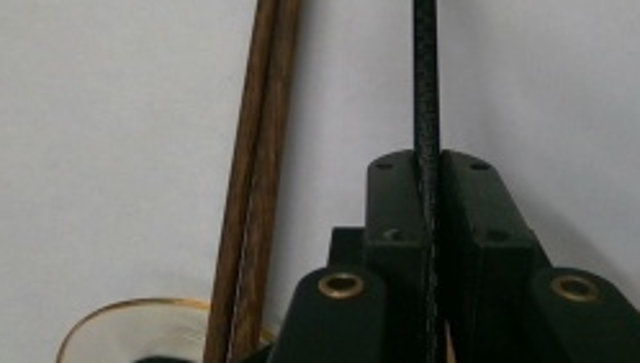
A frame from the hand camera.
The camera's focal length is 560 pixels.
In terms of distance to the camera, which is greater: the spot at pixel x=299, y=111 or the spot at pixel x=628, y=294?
the spot at pixel x=299, y=111
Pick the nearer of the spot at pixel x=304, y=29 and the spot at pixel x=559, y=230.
the spot at pixel x=559, y=230
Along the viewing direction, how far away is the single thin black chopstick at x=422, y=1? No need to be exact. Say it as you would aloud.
twelve centimetres
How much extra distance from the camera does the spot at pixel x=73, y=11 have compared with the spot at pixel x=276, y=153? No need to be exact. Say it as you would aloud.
three centimetres
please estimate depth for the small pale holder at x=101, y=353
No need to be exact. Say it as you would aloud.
thirteen centimetres
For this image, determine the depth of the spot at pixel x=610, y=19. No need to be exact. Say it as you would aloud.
thirteen centimetres
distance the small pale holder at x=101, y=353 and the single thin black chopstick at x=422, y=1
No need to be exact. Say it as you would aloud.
eleven centimetres
